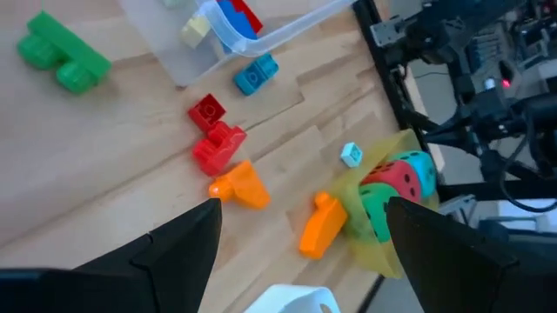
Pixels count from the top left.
Operator: Which side of the red block near (215, 149) needs a block so the orange block near (327, 220) can't slide sideways into it, right or left, from the camera's view?
Robot: right
Operator: To get the green block near (50, 47) centred in the shot as soon as possible, should the camera turn right or left?
Robot: left
Operator: Scanning upward from the bottom edge of the image, which of the orange block near (327, 220) or the red block near (215, 149) do you hit first?
Robot: the orange block
Operator: After a horizontal flip of the picture, which one should I tell a viewer is the leftmost, the red block near (215, 149) or the orange block near (327, 220)?
Robot: the orange block
Operator: To protect a centred gripper from the green block near (50, 47), on which side should a bumper pad go, right or left?
Robot: left
Operator: Assuming identical actual sizes, which would cover more pixels: the green block near (50, 47) or the orange block near (327, 220)?
Robot: the green block
